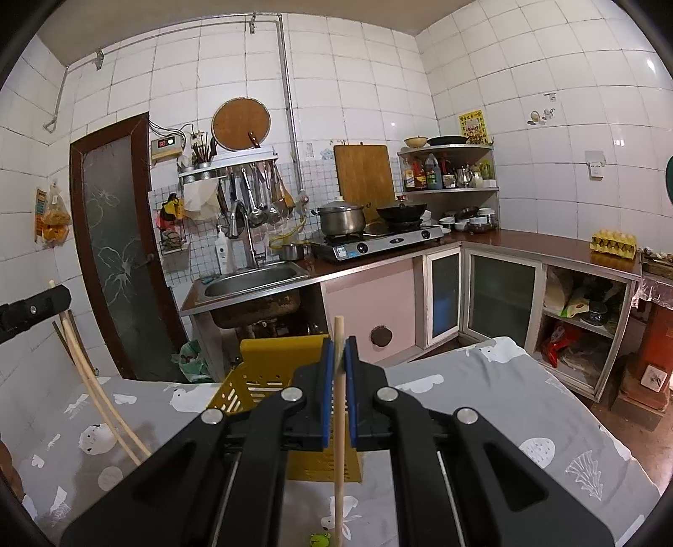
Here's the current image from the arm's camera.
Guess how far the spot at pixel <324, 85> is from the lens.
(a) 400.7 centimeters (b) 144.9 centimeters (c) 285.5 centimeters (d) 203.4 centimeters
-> (b) 144.9 centimeters
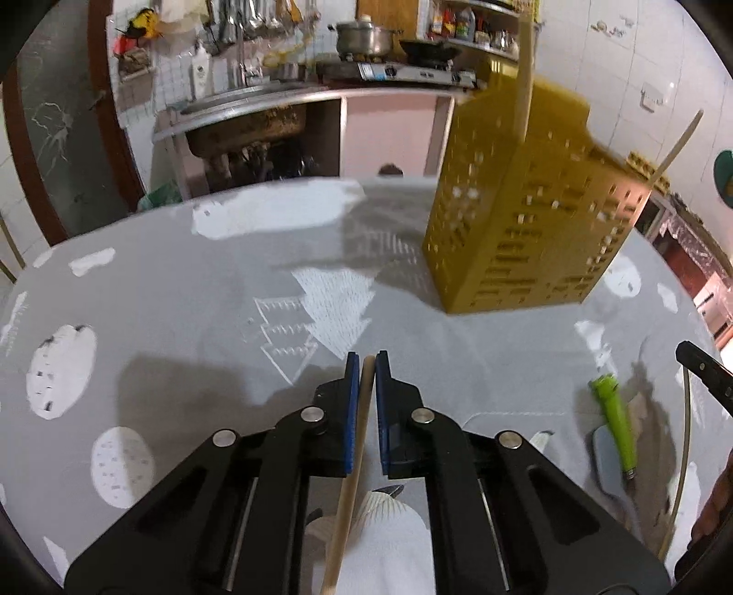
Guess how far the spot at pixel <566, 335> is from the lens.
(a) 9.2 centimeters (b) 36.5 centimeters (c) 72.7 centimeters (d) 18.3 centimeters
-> (d) 18.3 centimeters
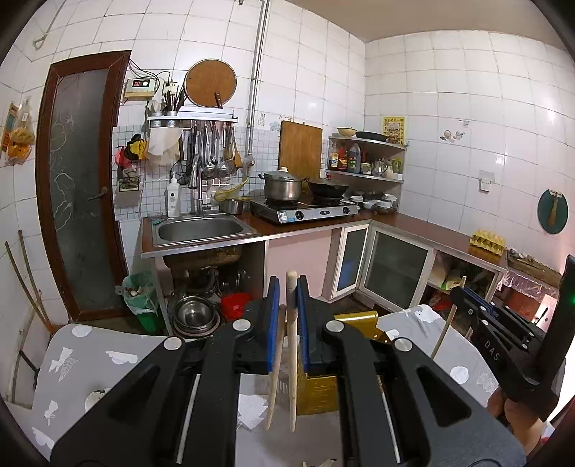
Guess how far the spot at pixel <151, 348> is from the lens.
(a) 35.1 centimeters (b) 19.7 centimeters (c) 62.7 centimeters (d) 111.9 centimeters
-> (a) 35.1 centimeters
